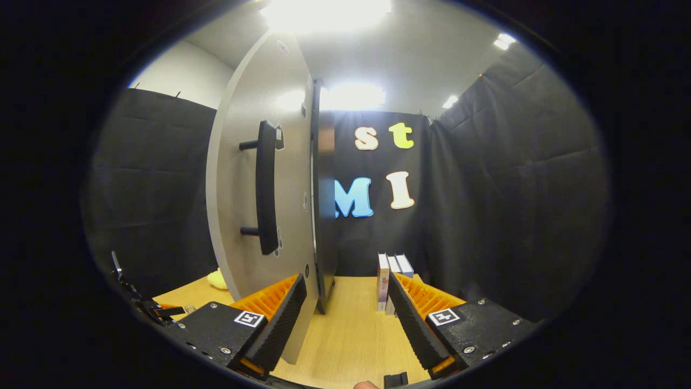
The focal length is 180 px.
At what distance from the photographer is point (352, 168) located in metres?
1.114

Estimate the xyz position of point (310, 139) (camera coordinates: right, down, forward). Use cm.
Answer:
(-9.7, -18.1, 43.3)

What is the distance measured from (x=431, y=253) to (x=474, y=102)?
3.432ft

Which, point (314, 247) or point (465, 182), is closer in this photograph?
point (314, 247)

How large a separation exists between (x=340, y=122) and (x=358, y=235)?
91.0 cm

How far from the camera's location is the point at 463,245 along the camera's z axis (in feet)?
2.318

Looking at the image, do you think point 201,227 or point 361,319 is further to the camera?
point 201,227

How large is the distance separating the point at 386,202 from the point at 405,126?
2.297ft

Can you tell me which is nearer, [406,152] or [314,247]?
[314,247]

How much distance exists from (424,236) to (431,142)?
2.457ft

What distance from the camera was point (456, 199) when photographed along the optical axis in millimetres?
818

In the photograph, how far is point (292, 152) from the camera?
30.6cm

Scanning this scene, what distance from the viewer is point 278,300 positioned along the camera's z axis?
0.305 ft

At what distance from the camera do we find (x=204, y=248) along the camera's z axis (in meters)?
0.804

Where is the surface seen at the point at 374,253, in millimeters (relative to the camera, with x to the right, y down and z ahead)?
(175, 382, 1005)

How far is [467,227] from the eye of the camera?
0.709 meters

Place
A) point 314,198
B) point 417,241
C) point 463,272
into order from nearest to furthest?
point 314,198
point 463,272
point 417,241

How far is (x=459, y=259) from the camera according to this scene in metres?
0.705

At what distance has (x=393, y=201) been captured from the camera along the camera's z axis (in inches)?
41.76

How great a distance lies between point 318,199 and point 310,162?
0.113 m

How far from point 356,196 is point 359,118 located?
0.679 m

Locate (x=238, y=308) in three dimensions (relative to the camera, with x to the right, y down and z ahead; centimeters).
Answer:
(-6.7, 7.7, 6.9)

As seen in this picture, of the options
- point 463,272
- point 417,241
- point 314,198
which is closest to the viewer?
point 314,198
